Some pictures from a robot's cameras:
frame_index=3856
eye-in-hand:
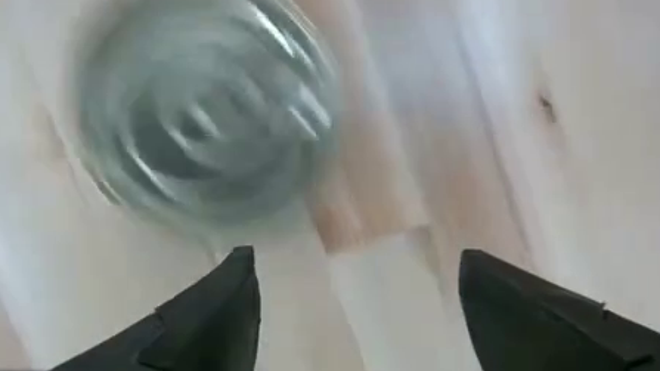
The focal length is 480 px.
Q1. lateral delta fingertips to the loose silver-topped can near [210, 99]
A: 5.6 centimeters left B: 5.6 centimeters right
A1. A

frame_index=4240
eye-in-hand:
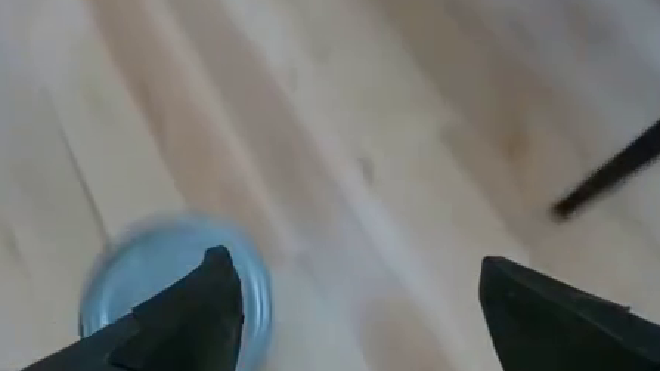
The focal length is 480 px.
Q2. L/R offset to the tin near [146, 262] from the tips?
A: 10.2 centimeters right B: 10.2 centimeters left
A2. B

